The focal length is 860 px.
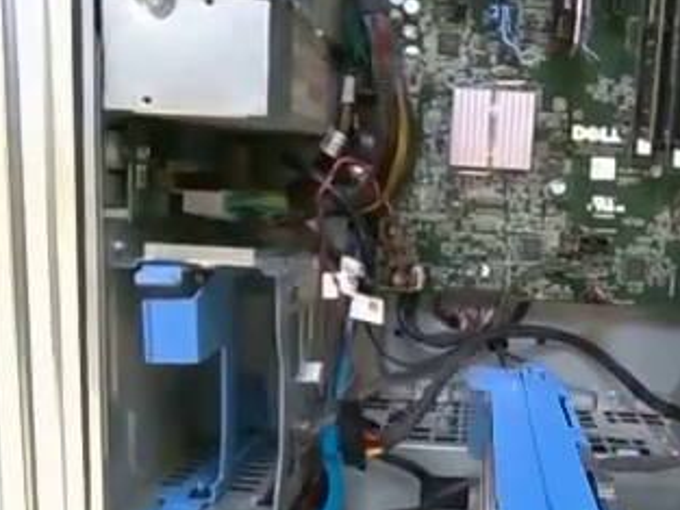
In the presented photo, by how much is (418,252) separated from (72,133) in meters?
0.20

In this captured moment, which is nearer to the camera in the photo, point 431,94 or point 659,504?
point 659,504

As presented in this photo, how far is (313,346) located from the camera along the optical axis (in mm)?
421

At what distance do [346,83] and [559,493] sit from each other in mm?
343

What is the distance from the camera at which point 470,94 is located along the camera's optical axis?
463mm

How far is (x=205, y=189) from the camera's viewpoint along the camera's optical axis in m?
0.41

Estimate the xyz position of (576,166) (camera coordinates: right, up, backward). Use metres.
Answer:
(0.129, 0.049, -0.462)

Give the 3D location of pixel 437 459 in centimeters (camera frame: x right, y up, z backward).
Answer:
(4.7, -9.9, -40.8)

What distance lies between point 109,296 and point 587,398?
0.884ft

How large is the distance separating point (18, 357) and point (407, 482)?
27.2 centimetres

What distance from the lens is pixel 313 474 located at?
0.39 m

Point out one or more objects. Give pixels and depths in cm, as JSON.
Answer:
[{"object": "motherboard", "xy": [650, 61], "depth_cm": 44.8}]

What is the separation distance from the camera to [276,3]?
343mm

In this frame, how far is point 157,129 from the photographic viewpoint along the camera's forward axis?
387mm

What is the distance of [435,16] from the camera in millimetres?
469

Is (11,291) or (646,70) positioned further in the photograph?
(11,291)

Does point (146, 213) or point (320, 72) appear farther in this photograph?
point (320, 72)

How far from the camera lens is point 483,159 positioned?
0.46 m
